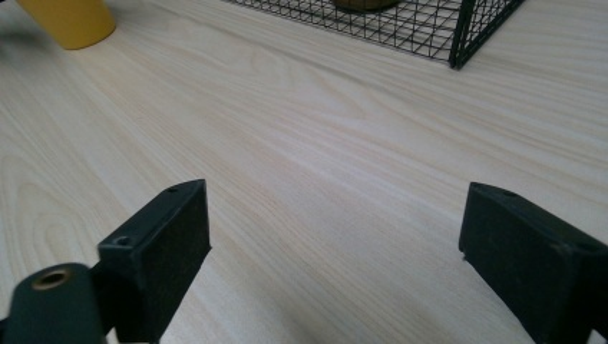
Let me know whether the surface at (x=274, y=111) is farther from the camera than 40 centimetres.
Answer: nope
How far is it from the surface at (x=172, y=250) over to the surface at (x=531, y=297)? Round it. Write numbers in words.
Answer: eight centimetres
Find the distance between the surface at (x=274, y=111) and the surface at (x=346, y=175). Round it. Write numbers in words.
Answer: seven centimetres
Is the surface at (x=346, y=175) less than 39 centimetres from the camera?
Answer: yep
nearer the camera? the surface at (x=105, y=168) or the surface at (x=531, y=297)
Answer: the surface at (x=531, y=297)
